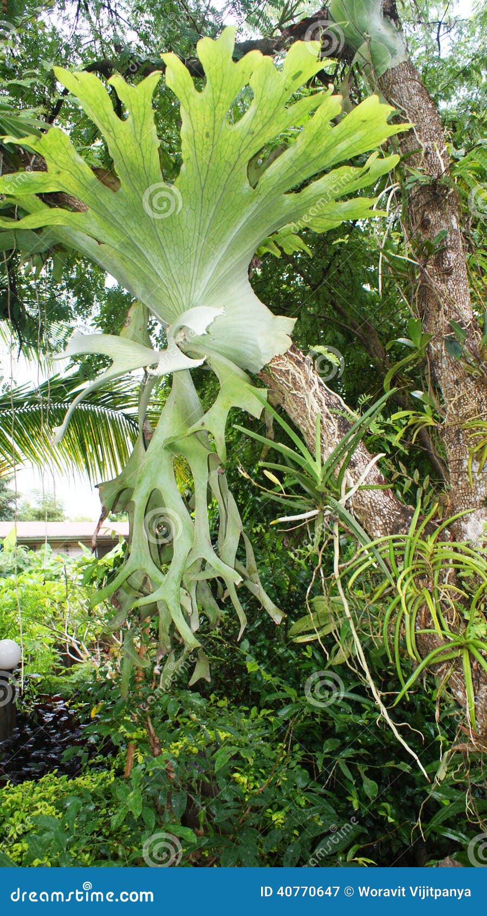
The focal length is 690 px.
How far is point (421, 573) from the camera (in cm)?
138.9
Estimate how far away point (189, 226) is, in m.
1.454
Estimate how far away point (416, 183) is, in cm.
171.8
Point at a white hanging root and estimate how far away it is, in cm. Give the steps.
Pixel: (363, 657)
Opposite edges: (333, 525), (428, 781)
Apparent size = sqrt((428 - 333)^2 + (781 - 525)^2) = 273 px
Physical size: about 52.0 cm
Distance = focal length * physical size / apparent size = 690 * 52.0 / 273 = 131.4 cm
